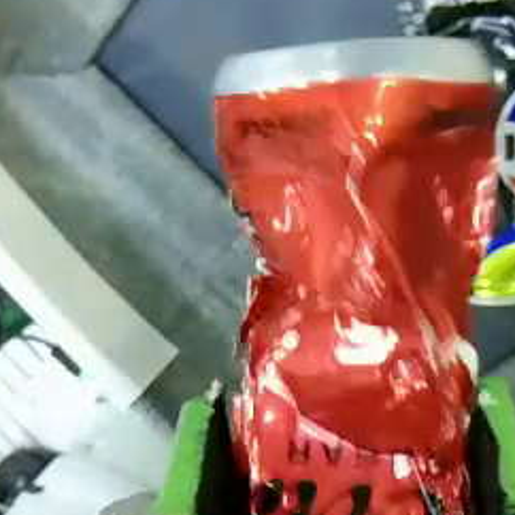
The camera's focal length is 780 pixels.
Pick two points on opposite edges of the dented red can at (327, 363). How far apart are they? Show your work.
Actual size ~ 3.9 cm
Opposite edges: (245, 363), (475, 363)
Size in pixels = 475 - 245 = 230 px
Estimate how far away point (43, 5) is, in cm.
29.4
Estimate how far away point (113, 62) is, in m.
0.31
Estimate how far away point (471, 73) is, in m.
0.12
